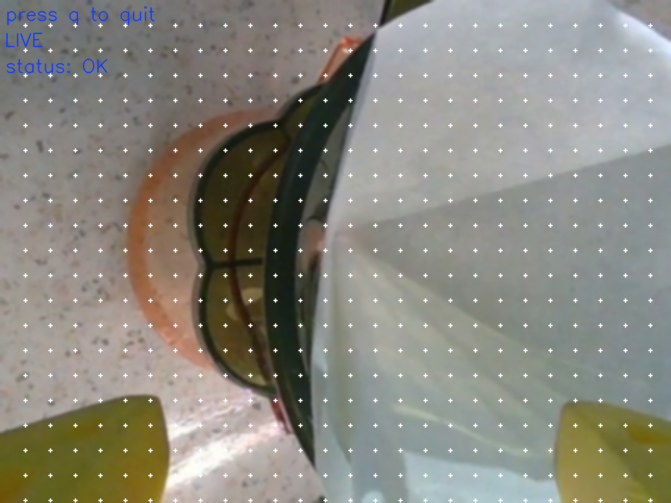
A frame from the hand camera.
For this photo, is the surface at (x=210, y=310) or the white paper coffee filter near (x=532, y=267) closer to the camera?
The white paper coffee filter near (x=532, y=267).
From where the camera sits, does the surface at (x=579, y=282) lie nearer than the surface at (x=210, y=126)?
Yes.
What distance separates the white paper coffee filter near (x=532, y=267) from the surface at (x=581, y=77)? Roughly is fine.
4 cm.
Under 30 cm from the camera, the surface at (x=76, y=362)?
Yes.
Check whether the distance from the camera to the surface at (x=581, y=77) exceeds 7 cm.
Yes.
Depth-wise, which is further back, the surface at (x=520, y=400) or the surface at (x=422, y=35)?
The surface at (x=520, y=400).
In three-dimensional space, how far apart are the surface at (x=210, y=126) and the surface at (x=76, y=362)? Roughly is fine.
10 cm.
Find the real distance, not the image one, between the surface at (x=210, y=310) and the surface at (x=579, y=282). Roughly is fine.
9 cm.
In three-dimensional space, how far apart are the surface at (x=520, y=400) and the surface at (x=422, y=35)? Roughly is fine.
7 cm.
